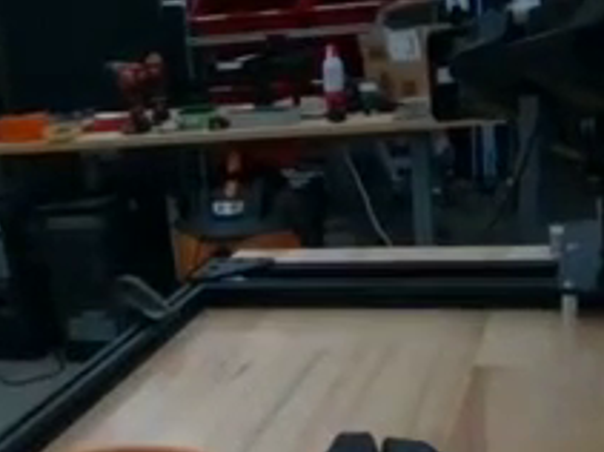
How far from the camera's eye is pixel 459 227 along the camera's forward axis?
3.062 metres

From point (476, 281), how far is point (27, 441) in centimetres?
38.5

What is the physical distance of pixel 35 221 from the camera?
115.43 inches

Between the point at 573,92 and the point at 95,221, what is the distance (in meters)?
2.447

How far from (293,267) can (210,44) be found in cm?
281.3

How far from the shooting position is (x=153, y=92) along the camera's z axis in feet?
10.605

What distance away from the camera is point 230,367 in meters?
0.673

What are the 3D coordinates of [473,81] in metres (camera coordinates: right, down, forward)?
(0.101, -0.084, 0.558)

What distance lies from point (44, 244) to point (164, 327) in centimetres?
228.7

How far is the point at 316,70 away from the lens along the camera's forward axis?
334.4 centimetres

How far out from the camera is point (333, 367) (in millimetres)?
654

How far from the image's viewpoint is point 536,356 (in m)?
0.642

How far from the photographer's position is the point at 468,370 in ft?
2.052

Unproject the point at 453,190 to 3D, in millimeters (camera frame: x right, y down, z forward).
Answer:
(516, -116, 3192)

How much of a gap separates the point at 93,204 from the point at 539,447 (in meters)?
2.537

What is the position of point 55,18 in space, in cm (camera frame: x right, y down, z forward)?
(-105.4, -87.9, 407.9)

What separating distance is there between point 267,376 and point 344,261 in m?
0.222

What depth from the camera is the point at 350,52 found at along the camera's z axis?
3342 mm
